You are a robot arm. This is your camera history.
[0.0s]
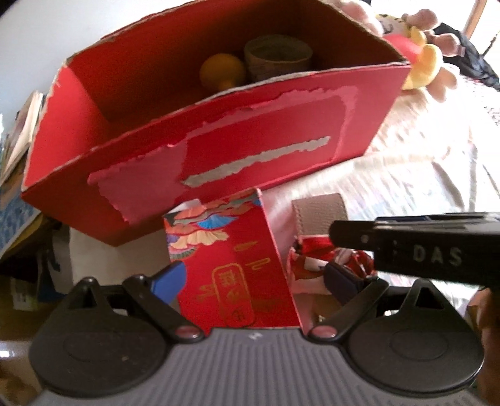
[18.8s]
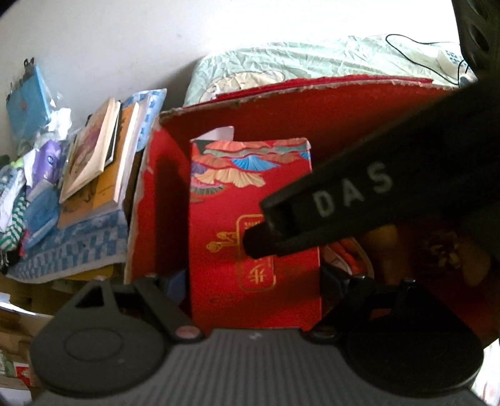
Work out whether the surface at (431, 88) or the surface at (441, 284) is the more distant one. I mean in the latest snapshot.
the surface at (441, 284)
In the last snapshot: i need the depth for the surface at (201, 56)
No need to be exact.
~46 centimetres
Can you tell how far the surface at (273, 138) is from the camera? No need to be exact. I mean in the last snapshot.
~19 centimetres
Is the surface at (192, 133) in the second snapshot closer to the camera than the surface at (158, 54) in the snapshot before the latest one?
yes
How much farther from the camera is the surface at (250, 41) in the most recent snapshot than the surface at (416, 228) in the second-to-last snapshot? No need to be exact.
35 centimetres
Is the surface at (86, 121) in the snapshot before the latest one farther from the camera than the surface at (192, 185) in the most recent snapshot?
yes
